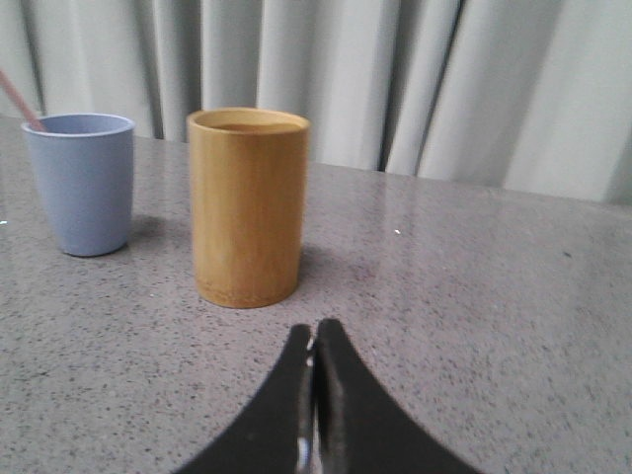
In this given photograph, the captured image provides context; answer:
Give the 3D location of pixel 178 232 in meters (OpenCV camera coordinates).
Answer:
(-0.126, 0.006, 0.456)

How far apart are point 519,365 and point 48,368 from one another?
284mm

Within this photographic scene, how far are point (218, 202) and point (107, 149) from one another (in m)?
0.110

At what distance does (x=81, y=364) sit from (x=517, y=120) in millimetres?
587

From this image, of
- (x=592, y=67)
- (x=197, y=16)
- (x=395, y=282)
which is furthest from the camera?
(x=197, y=16)

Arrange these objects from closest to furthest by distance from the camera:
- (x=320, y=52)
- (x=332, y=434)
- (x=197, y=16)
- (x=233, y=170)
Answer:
(x=332, y=434), (x=233, y=170), (x=320, y=52), (x=197, y=16)

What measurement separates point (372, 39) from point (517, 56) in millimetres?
183

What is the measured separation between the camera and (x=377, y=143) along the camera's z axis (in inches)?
26.73

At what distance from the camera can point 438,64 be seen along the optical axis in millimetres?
614

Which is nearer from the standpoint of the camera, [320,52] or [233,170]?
[233,170]

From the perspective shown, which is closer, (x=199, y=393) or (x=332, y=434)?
(x=332, y=434)

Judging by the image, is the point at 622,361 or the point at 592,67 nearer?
the point at 622,361

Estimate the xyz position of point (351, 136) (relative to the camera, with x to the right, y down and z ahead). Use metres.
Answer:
(0.053, -0.124, 0.678)

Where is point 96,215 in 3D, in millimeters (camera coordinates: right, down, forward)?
(-169, -8, 382)

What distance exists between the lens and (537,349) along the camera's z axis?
12.94 inches

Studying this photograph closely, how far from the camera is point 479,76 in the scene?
0.607m

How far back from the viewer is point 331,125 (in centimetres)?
69.3

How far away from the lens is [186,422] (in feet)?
0.823

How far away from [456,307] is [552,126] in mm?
383

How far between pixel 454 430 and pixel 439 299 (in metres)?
0.132

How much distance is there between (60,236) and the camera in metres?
0.394

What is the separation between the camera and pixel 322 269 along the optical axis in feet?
1.345

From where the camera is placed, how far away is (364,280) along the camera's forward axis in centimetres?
39.8
